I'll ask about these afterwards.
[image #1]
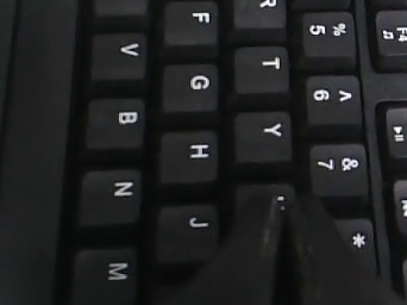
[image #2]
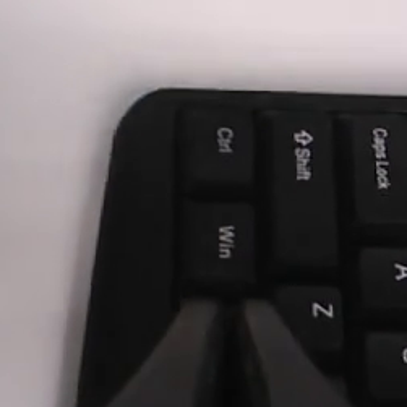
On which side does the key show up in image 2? right
